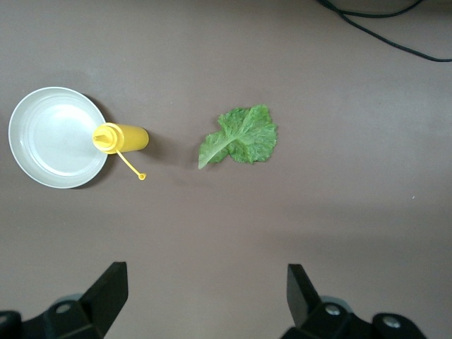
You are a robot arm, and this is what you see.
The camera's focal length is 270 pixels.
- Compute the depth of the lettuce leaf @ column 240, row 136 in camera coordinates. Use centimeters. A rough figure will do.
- 53 centimeters
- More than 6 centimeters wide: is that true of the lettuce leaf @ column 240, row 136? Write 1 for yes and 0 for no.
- 1
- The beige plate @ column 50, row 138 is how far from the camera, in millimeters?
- 549 millimeters
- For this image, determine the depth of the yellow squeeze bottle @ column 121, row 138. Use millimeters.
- 417 millimeters
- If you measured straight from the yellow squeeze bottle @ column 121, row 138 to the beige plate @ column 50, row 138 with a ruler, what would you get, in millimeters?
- 238 millimeters
